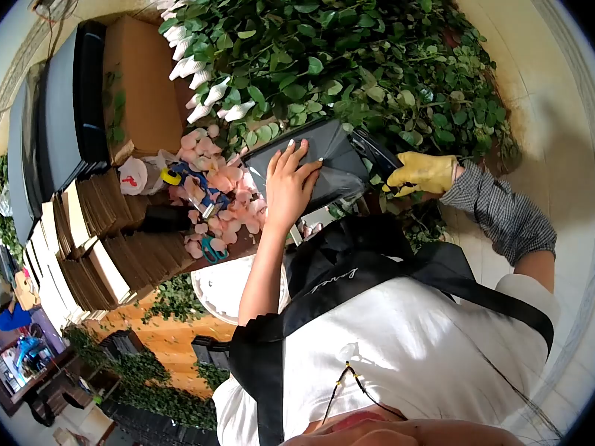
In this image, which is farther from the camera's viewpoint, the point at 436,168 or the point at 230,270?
the point at 230,270

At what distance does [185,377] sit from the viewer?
184.5 centimetres

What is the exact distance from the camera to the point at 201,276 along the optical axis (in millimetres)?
1217

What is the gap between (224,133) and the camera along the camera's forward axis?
589mm

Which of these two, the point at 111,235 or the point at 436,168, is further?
the point at 111,235

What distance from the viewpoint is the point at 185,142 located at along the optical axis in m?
0.573

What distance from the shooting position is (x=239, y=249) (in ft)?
2.167

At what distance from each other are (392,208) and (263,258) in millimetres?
343

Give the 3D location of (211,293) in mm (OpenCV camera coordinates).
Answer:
(-489, 409, 1202)

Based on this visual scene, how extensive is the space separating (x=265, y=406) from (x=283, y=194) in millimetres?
330

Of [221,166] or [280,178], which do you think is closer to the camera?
[280,178]

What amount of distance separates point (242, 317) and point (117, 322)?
2427mm

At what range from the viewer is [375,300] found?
0.224m

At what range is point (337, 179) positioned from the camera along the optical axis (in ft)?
1.446

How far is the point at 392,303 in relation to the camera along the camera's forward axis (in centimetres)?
21.1

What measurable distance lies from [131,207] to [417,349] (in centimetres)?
63.8

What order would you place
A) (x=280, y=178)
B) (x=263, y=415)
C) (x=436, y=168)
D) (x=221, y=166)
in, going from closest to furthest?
(x=263, y=415), (x=436, y=168), (x=280, y=178), (x=221, y=166)

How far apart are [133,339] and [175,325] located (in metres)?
0.585

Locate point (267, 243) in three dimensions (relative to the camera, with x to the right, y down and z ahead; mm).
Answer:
(-55, 38, 417)

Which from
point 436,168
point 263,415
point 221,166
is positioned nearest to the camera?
point 263,415

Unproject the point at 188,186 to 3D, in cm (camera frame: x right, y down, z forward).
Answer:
(-30.5, -10.3, 58.3)

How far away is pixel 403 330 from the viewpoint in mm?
184

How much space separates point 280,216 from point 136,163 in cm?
38.3
